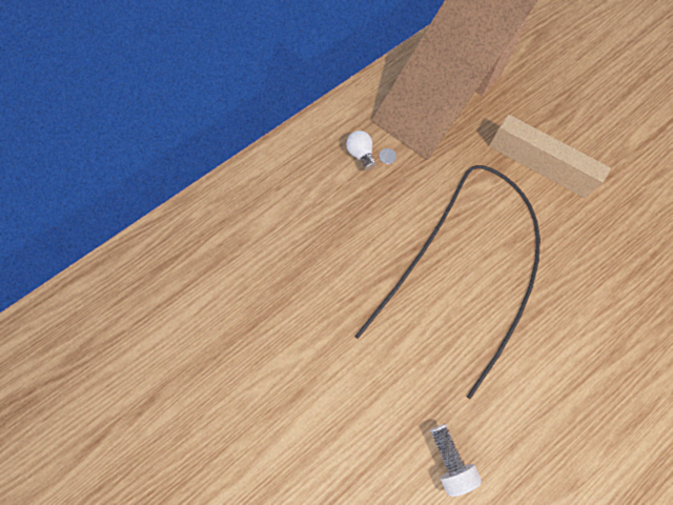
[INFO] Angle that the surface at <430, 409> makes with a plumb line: 90°
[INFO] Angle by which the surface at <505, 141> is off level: 90°
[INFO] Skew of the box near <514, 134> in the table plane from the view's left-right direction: 34°
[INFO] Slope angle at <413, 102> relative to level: 38°
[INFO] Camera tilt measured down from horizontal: 71°
